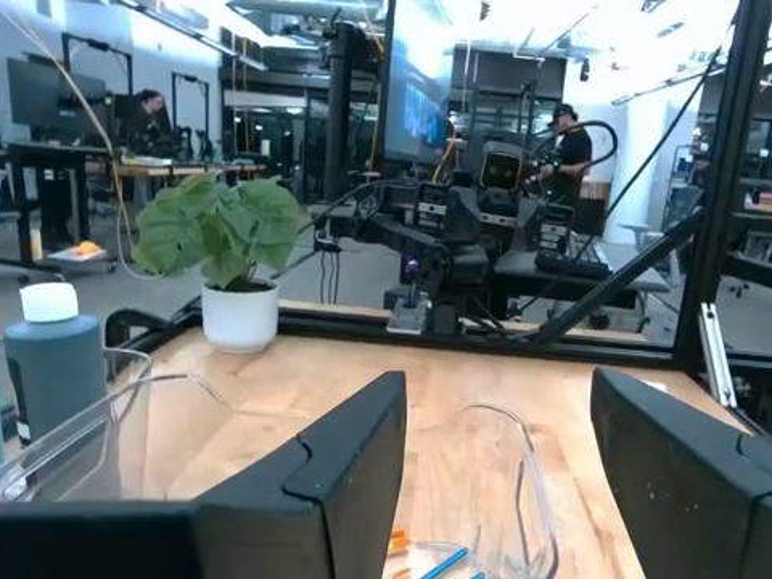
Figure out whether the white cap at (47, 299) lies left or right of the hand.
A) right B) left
B
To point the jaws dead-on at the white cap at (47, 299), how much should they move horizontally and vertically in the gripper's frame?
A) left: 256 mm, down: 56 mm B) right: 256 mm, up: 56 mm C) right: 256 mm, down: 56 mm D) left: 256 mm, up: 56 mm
A
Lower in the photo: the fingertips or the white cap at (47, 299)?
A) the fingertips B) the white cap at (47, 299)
A
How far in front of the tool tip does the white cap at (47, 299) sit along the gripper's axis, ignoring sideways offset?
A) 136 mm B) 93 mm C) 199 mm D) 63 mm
C
